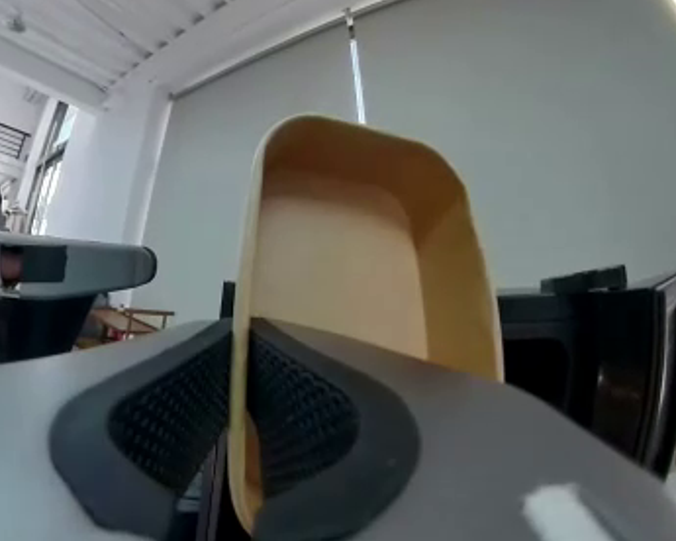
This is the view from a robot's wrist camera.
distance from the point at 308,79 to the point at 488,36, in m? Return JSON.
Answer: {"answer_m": 1.07}
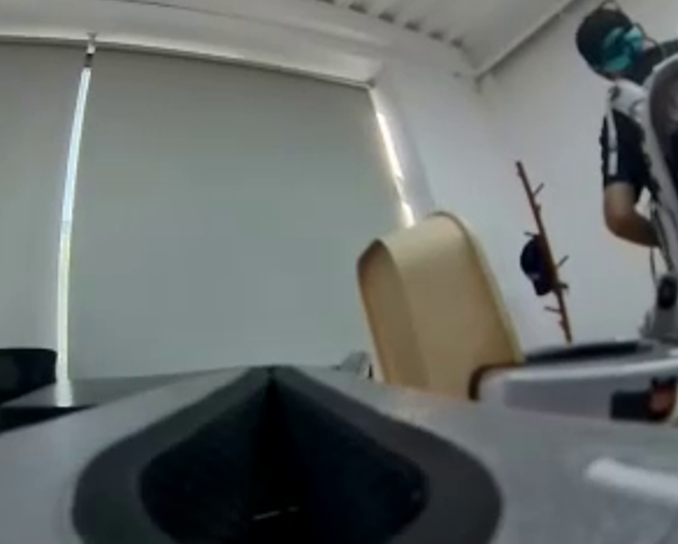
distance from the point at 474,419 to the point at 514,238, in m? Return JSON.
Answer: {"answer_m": 2.67}
